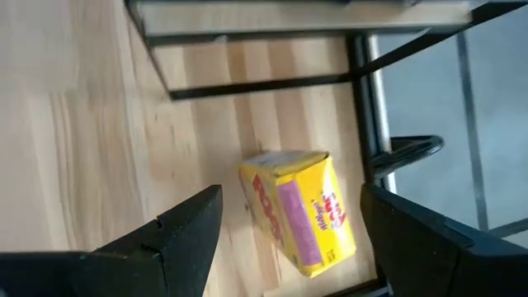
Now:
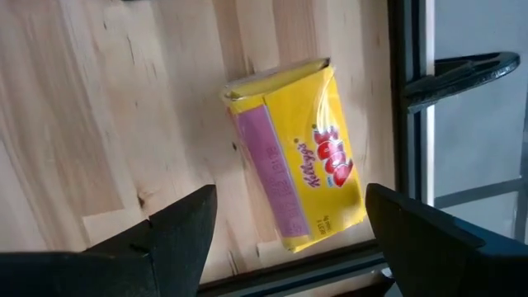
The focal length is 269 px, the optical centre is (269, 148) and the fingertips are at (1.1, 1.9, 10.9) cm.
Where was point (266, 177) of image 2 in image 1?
[295, 225]
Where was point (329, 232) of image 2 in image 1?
[334, 260]
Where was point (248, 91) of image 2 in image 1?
[283, 172]
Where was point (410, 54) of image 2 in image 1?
[372, 138]
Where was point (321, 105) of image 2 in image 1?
[326, 179]
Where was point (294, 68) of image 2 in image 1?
[307, 156]
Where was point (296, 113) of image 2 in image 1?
[312, 184]
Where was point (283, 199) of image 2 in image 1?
[305, 239]
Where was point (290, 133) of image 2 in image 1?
[309, 196]
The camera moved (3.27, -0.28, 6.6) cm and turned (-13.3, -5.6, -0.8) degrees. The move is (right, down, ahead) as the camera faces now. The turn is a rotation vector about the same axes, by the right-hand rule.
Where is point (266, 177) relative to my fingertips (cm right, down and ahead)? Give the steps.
In image 1: (295, 225)
Lens distortion: small
With the camera's turn undone = (295, 225) rotated by (13.3, 5.6, 0.8) degrees = (320, 162)
Parallax in x = 320 - 266 = 54 px
Pixels from centre = 320 - 269 = 51 px
Depth = (focal length * move right - pixels from centre * move ahead) / parallax = (269 * 3.27 - 51 * 6.6) / 54 = (879.63 - 336.6) / 54 = 543.03 / 54 = 10.1 cm
Right of the camera = (x - centre x) * depth / focal length = (266 - 269) * 10.1 / 269 = -0.1 cm
Down from the camera = (y - centre y) * depth / focal length = (177 - 148) * 10.1 / 269 = 1.1 cm
Offset = (right, down, depth) - fingertips = (-0.1, 1.1, 10.1) - (1.1, 1.9, 10.9) = (-1.2, -0.8, -0.8) cm
Between the fingers? yes
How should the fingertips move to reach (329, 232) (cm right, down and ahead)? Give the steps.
In image 1: (334, 260)
Lens distortion: small
With the camera's turn undone = (334, 260) rotated by (13.3, 5.6, 0.8) degrees = (356, 195)
Parallax in y = 195 - 232 = -37 px
Pixels from centre = 195 - 148 = 47 px
Depth = (focal length * move down - pixels from centre * move ahead) / parallax = (269 * (-0.28) - 47 * 6.6) / (-37) = (-75.32 - 310.2) / (-37) = -385.52 / (-37) = 10.4 cm
Right of the camera = (x - centre x) * depth / focal length = (329 - 269) * 10.4 / 269 = 2.3 cm
Down from the camera = (y - centre y) * depth / focal length = (232 - 148) * 10.4 / 269 = 3.2 cm
Offset = (right, down, depth) - fingertips = (2.3, 3.2, 10.4) - (1.1, 1.9, 10.9) = (1.2, 1.3, -0.5) cm
Between the fingers? maybe
